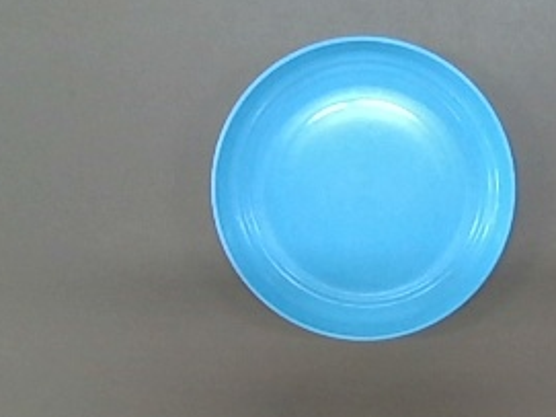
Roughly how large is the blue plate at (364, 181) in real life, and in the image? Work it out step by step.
Physical size ~ 19.6 cm
Edge pixels: (363, 38), (363, 339)
Apparent size = 339 - 38 = 301 px
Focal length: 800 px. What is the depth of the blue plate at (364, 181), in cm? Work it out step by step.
Distance from the camera = focal length * physical size / apparent size = 800 * 19.6 / 301 = 52.1 cm
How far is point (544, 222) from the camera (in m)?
0.546
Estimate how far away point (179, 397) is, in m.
0.575
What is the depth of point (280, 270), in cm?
54.0
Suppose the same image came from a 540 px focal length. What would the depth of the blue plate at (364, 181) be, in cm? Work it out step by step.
Distance from the camera = focal length * physical size / apparent size = 540 * 19.6 / 301 = 35.2 cm
